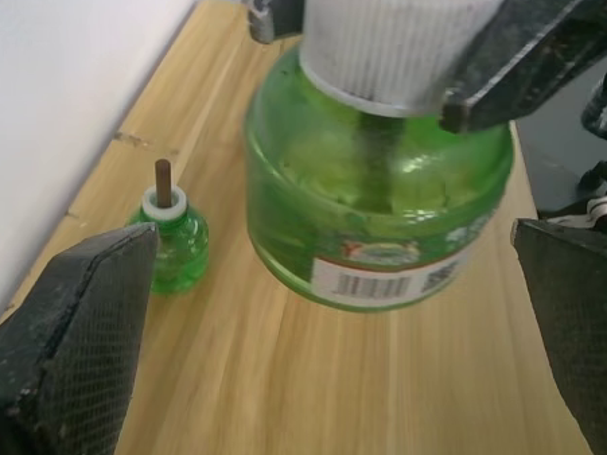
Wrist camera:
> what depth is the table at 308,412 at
Somewhere near 0.239 m.
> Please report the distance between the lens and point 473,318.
It's roughly 0.284 m from the lens.
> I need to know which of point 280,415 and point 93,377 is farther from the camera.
That's point 280,415.
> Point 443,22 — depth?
It's about 0.062 m away.
